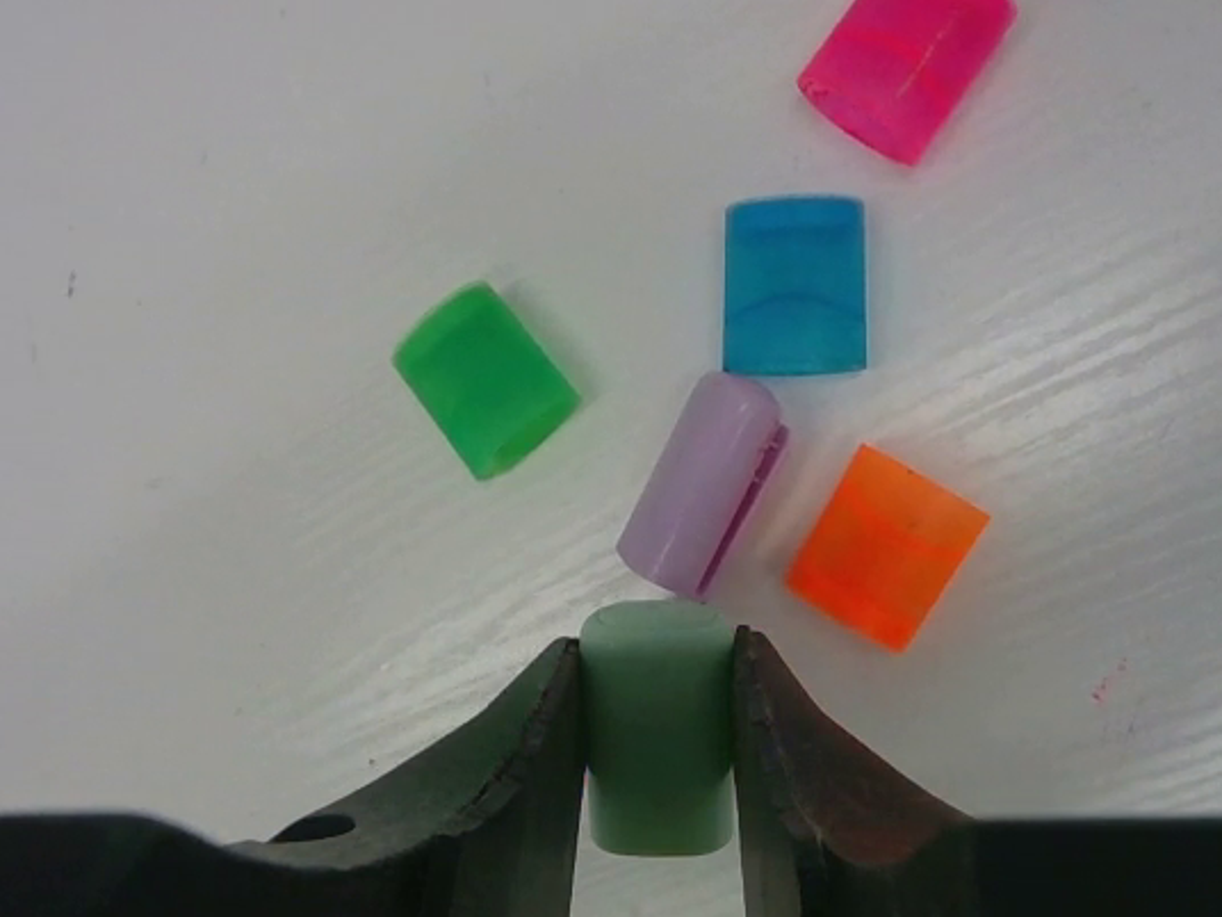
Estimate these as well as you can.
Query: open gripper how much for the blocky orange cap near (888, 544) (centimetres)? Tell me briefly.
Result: The real-world width of the blocky orange cap near (888, 544) is close to 2.5 centimetres.
